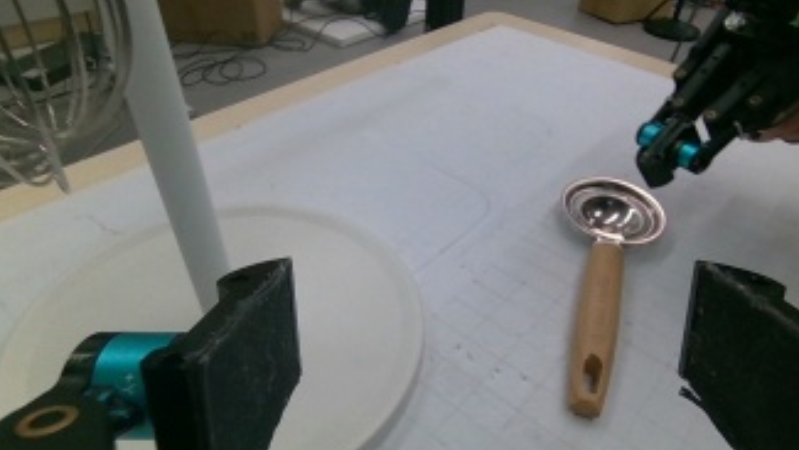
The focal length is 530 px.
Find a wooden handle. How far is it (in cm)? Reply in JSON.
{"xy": [601, 284], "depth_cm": 30.7}
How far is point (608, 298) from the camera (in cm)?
29.9
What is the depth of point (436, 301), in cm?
31.4
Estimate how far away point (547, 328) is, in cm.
30.4
